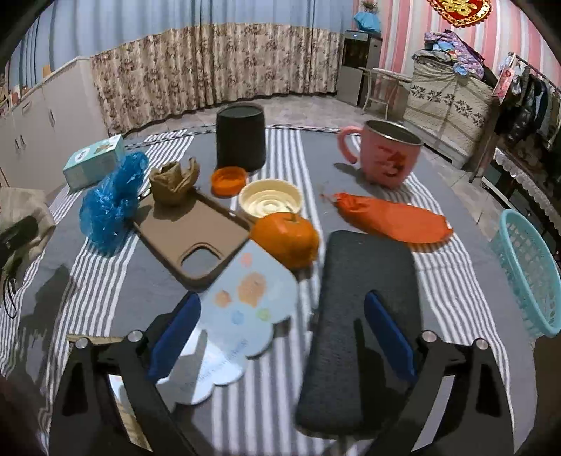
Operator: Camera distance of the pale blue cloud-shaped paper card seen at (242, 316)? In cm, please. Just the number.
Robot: 12.8
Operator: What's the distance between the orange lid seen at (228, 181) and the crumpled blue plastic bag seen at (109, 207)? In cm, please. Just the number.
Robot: 13.3
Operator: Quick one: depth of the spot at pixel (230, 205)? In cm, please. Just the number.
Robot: 21.6
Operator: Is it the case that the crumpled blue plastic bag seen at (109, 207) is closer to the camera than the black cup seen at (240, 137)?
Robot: yes
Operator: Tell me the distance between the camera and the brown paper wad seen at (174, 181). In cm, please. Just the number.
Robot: 18.1
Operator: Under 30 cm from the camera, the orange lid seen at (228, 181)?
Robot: yes
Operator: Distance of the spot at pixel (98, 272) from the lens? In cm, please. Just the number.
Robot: 14.8
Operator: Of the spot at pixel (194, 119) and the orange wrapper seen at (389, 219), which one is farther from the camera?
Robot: spot at pixel (194, 119)
